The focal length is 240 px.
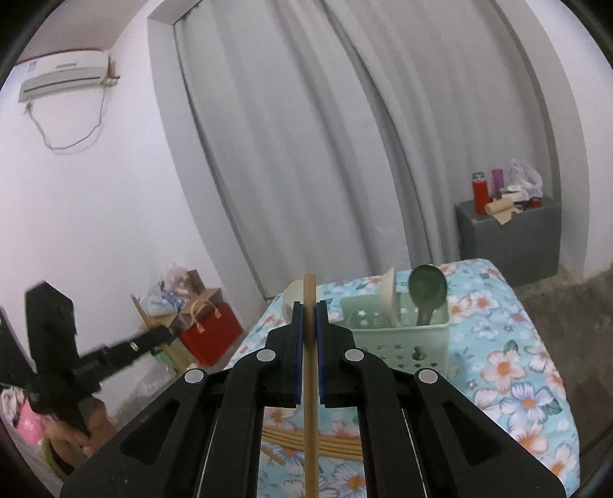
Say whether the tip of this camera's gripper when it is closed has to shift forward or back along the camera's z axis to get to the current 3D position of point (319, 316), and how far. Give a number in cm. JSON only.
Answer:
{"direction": "back", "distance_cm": 2.5}

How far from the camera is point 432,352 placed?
0.19m

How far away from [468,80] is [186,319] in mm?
1941

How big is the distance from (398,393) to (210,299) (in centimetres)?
133.1

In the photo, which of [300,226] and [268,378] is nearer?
[268,378]

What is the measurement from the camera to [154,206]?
3.932 feet

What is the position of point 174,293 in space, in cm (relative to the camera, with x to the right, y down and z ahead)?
(-83.7, 24.5, 122.6)

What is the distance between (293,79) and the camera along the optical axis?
0.97 m

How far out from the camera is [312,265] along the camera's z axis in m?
1.39

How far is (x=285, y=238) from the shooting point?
1369mm

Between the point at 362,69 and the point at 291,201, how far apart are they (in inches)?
31.13

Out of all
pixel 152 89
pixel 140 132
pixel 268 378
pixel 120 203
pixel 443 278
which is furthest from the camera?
pixel 120 203

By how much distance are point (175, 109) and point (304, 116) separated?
801 millimetres

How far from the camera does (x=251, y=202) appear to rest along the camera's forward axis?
4.440 feet

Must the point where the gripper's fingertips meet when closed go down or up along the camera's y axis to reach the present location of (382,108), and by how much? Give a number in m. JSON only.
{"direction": "up", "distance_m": 0.683}

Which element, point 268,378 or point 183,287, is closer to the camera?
point 268,378

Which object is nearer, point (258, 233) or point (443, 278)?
point (443, 278)

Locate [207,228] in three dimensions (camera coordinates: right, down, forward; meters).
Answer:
(-0.605, -0.135, 1.249)

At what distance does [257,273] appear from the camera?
1.59m

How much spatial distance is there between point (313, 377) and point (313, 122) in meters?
1.18

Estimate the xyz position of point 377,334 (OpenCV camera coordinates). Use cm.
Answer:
(6.0, 7.7, 20.6)

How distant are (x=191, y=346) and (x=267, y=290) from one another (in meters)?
0.67

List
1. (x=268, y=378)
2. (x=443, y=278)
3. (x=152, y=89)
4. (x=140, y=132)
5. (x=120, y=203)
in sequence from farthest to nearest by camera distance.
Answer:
1. (x=120, y=203)
2. (x=140, y=132)
3. (x=152, y=89)
4. (x=443, y=278)
5. (x=268, y=378)

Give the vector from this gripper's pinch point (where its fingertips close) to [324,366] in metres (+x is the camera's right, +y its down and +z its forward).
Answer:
(0.003, 0.003, -0.055)

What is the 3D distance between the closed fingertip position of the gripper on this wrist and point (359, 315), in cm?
15.9

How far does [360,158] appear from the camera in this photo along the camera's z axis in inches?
39.36

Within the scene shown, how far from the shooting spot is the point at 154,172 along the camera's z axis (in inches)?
43.15
